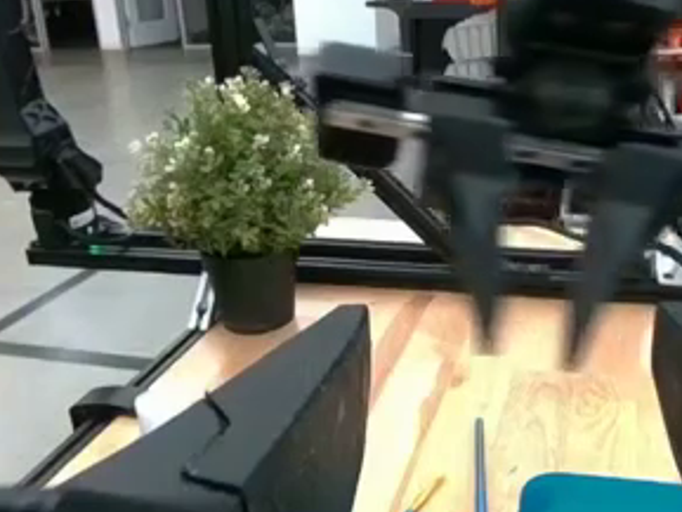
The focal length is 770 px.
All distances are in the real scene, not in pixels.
Input: how far pixel [517, 90] from pixel [272, 343]
Output: Approximately 0.45 meters
Input: Report the point-to-point distance between pixel [62, 310] and pixel [64, 404].
Output: Approximately 0.63 meters
Input: Not the pixel distance, the real one: how far is pixel [678, 71] from pixel [284, 376]?
Output: Approximately 2.23 meters
Input: In this picture, how far from the camera is pixel [272, 343]?
Output: Approximately 0.68 meters
Input: I'd like to know which is nearer the camera: pixel [284, 376] or pixel [678, 71].
Output: Pixel [284, 376]
Input: Which has the larger distance to the camera, pixel [517, 90] or pixel [62, 310]?
Output: Pixel [62, 310]
